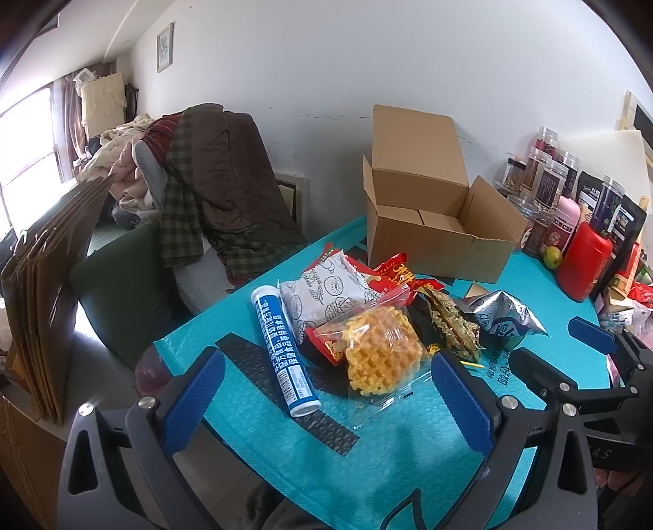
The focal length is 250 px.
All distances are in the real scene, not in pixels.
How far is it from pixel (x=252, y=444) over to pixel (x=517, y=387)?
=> 11.6 inches.
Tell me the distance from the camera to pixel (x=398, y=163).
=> 19.2 inches.
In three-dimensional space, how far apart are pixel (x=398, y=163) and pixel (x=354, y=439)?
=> 20.1 inches.
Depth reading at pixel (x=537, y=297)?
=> 13.2 inches.
